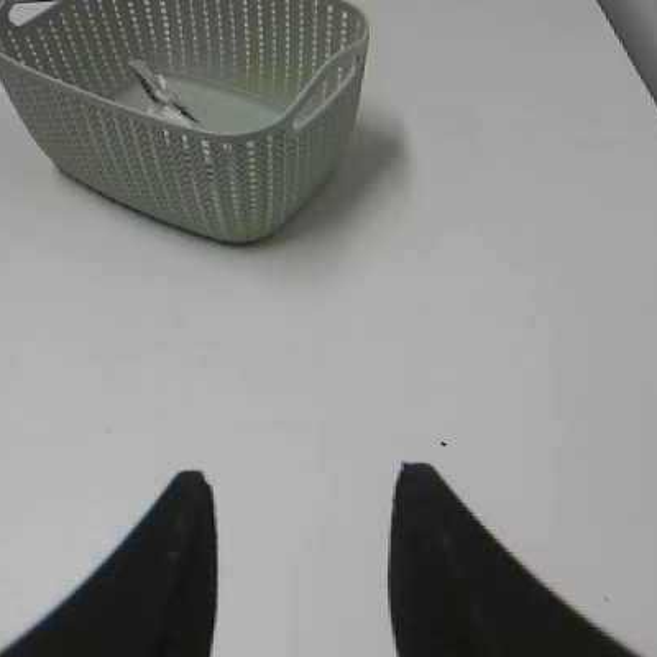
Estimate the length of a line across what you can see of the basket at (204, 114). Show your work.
Actual span ≈ 19.2 cm
Edges: (25, 121), (353, 121)
Apparent span = 353 − 25 = 328 px
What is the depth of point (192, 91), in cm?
57.0
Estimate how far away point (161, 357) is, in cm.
43.0
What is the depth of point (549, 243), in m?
0.47
